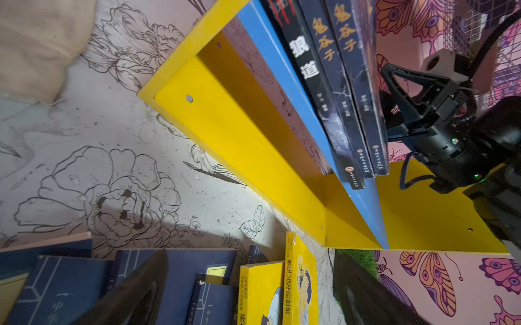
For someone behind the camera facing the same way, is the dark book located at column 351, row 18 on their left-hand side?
no
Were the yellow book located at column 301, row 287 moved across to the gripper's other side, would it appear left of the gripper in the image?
yes
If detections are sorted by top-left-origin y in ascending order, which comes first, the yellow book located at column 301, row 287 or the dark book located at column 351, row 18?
the dark book
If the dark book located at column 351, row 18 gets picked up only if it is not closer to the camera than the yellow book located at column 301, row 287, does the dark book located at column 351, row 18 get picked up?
no
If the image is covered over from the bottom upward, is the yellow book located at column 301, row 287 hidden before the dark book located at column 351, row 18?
yes
